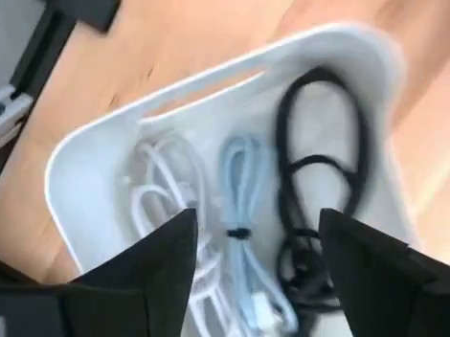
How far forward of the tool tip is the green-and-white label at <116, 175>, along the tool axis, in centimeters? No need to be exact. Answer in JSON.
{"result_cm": null}
